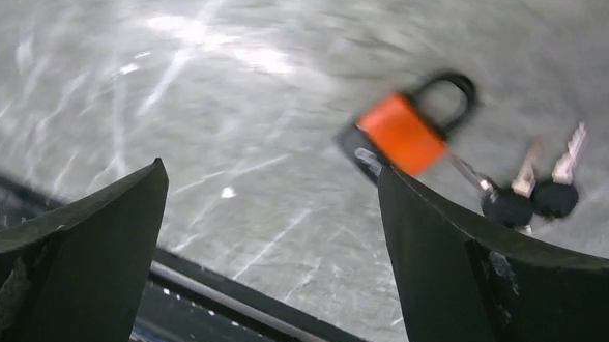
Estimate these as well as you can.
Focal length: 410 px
Distance of the silver key seen at (561, 174) from the lens?
A. 3 inches
B. 8 inches
C. 14 inches
D. 5 inches
Answer:
B. 8 inches
Distance of the padlock from the lens?
A. 36 inches
B. 22 inches
C. 14 inches
D. 8 inches
Answer:
D. 8 inches
Is the padlock on the gripper's right or left side?
A. right
B. left
Answer:
A. right
teleop check: sideways distance from claw to the silver key seen at (561, 174)?
A. 6 inches to the right
B. 6 inches to the left
Answer:
A. 6 inches to the right
